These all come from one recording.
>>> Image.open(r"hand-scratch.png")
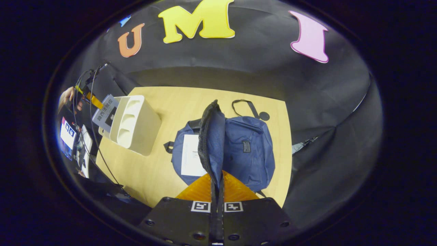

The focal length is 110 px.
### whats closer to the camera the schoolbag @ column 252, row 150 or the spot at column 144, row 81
The schoolbag @ column 252, row 150 is nearer.

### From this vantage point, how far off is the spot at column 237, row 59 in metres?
Somewhere near 0.369 m.

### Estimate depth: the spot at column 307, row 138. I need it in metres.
0.690 m, roughly.

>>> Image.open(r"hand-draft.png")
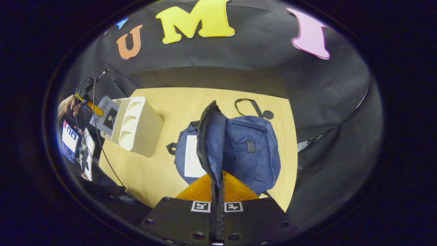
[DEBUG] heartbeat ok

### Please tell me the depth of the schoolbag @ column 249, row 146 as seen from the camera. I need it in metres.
Somewhere near 0.412 m.

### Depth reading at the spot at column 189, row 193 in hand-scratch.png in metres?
The depth is 0.090 m.

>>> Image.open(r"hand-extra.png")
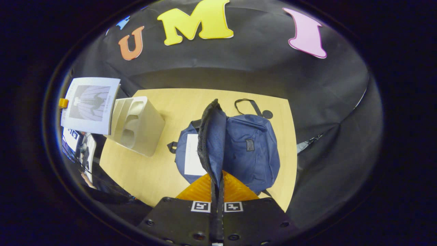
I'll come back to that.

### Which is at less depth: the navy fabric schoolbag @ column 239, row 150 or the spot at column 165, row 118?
Going with the navy fabric schoolbag @ column 239, row 150.

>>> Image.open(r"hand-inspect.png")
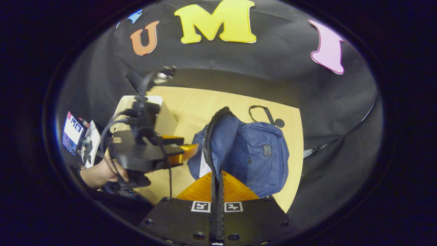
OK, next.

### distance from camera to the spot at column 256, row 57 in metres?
The depth is 0.330 m.

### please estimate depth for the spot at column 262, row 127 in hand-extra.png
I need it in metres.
Maybe 0.434 m.

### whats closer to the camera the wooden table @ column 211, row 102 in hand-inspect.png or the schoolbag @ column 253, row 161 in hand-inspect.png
That would be the schoolbag.

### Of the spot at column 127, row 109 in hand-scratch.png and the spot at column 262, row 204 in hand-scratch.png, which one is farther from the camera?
The spot at column 127, row 109 in hand-scratch.png is farther.

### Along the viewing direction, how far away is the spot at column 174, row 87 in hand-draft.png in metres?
Maybe 0.671 m.

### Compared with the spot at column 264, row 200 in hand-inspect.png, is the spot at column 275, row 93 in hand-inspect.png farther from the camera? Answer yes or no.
Yes

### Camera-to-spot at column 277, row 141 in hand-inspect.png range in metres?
Estimated at 0.424 m.

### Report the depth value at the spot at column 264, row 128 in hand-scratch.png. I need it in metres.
It's roughly 0.438 m from the lens.

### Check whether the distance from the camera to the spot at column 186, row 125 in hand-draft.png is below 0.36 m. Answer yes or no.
No

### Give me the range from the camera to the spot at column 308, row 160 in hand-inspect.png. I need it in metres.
Its depth is about 0.815 m.

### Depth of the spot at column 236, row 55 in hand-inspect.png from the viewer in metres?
Roughly 0.359 m.

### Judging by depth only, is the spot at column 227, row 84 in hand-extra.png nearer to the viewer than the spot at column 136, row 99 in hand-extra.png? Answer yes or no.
No

